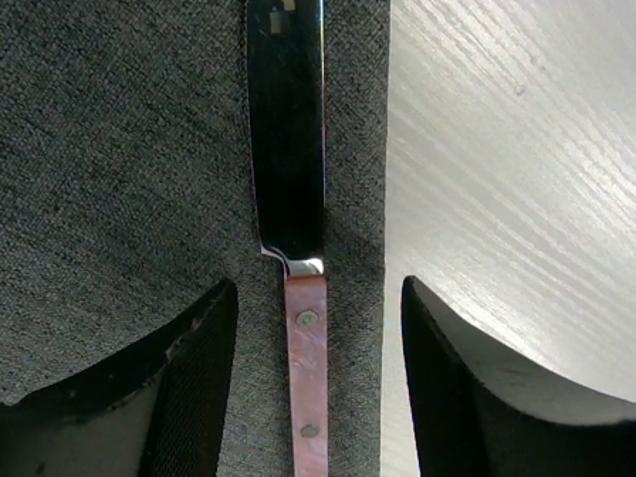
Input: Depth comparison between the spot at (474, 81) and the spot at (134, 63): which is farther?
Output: spot at (474, 81)
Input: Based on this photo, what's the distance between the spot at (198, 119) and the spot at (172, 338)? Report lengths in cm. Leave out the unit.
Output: 5.1
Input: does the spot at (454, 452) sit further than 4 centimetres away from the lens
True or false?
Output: true
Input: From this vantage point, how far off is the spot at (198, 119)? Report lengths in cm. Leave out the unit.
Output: 12.4
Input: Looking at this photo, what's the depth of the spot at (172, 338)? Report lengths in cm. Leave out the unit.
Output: 9.8
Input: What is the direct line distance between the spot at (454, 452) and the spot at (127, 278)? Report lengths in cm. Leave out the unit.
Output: 9.1
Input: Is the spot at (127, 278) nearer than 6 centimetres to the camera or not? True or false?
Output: false
